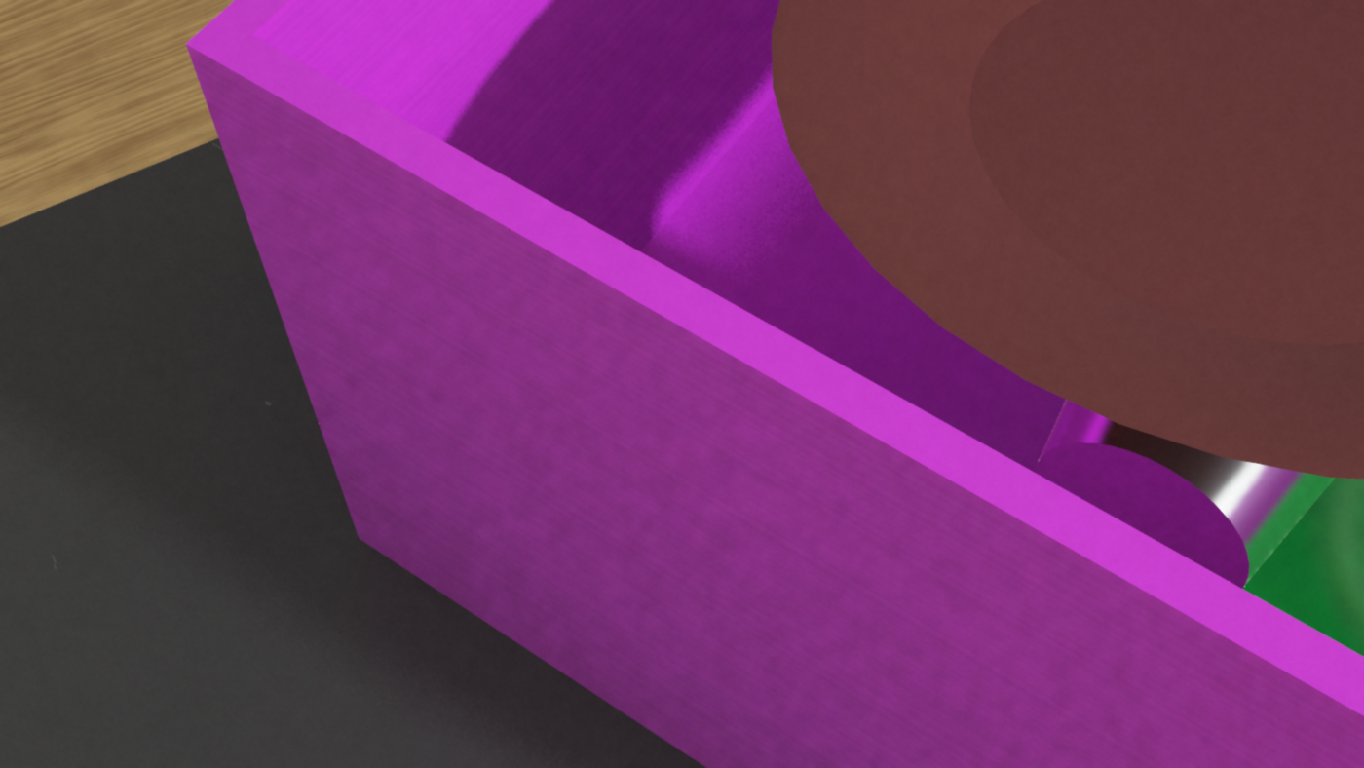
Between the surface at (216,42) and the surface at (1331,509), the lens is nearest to the surface at (216,42).
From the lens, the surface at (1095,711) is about 0.34 meters away.
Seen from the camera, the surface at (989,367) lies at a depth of 0.58 meters.
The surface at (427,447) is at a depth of 0.45 meters.
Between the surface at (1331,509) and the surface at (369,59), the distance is 0.29 meters.
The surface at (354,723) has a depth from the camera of 0.52 meters.
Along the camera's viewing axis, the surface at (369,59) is 0.41 meters out.
